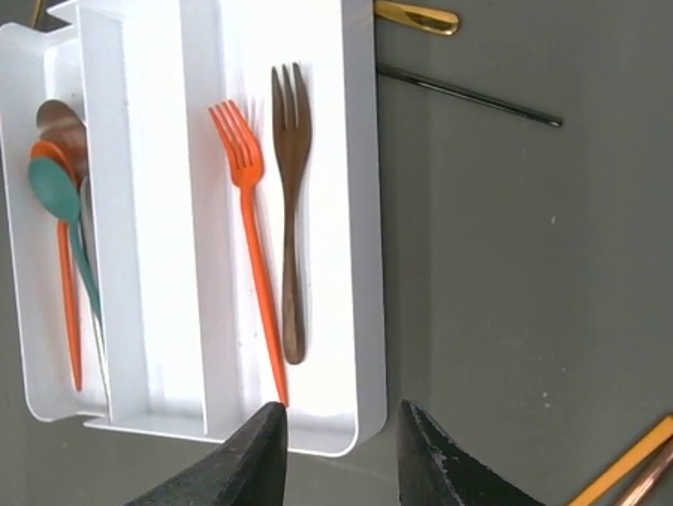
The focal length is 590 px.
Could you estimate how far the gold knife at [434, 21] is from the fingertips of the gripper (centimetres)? Roughly 23.0 centimetres.
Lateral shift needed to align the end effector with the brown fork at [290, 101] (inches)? Approximately 1.2 inches left.
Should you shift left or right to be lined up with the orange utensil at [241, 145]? Confirmed: left.
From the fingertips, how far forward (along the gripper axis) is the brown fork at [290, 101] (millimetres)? That'd be 226 millimetres.
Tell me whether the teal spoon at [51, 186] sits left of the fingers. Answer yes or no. Yes.
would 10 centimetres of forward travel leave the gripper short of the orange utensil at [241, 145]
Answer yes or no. Yes.
